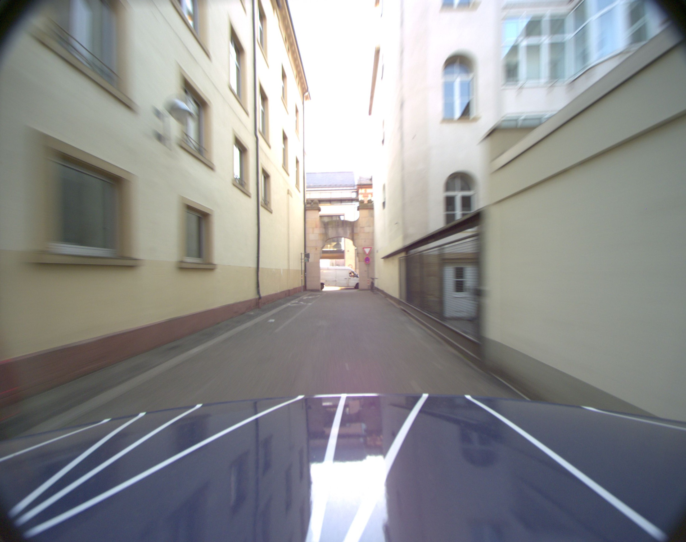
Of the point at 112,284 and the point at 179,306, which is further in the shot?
the point at 179,306

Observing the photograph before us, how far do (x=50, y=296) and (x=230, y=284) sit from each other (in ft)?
16.1

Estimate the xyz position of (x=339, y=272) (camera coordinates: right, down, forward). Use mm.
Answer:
(-456, -161, 25161)

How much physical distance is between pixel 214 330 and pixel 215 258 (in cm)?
217

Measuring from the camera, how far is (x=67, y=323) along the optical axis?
11.5 feet

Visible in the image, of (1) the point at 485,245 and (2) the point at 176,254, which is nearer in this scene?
(1) the point at 485,245

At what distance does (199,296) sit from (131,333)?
2121 millimetres

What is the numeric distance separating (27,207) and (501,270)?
6199 mm

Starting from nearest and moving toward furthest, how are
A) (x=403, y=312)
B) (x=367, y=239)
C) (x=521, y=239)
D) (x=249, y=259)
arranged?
(x=521, y=239)
(x=403, y=312)
(x=249, y=259)
(x=367, y=239)

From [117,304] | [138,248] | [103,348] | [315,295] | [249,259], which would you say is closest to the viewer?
[103,348]

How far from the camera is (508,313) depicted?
3025 millimetres

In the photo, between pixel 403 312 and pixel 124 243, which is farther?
pixel 403 312

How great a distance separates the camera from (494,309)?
329 centimetres

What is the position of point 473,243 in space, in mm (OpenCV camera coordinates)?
(1970, -467, 3674)

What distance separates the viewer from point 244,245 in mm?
9364

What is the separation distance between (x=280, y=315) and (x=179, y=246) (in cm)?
466

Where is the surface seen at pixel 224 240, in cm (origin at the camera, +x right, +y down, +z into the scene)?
(-390, -108, 786)

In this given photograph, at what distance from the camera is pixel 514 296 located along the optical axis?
115 inches

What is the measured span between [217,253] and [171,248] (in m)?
1.91

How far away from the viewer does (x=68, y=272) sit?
11.4 ft

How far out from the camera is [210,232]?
23.1 feet

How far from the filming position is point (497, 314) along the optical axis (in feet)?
10.7

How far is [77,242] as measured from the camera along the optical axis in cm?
460
